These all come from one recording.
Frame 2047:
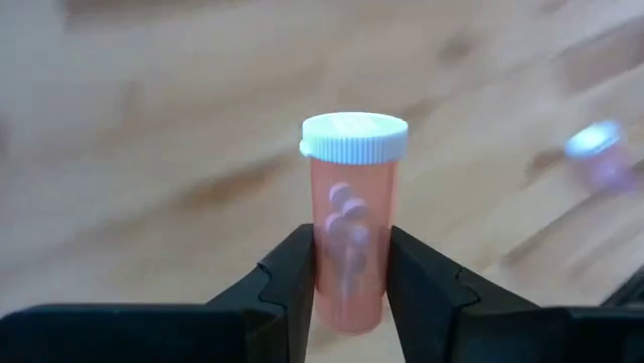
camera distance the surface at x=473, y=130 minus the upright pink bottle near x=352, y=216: 0.157 metres
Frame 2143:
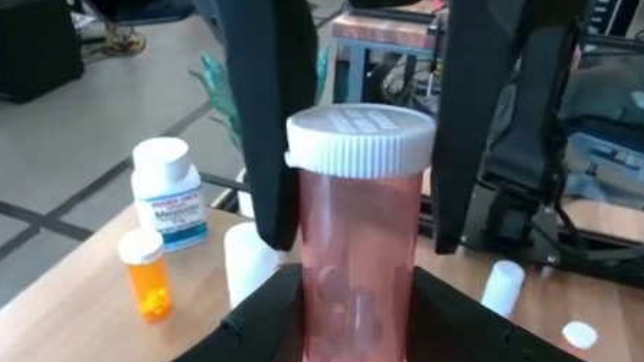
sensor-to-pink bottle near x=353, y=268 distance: 0.085 metres
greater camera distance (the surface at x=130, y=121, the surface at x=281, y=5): the surface at x=130, y=121
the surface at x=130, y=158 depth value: 2.471 metres
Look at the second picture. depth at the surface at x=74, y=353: 0.291 metres
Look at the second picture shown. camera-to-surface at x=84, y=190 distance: 2.194 metres
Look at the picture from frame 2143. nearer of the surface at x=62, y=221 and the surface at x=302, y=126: the surface at x=302, y=126
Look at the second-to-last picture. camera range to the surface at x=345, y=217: 0.086 metres
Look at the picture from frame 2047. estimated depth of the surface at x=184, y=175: 0.168 metres
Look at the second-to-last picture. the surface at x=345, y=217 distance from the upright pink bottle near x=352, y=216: 0.002 metres
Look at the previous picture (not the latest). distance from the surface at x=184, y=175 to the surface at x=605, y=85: 0.381 metres
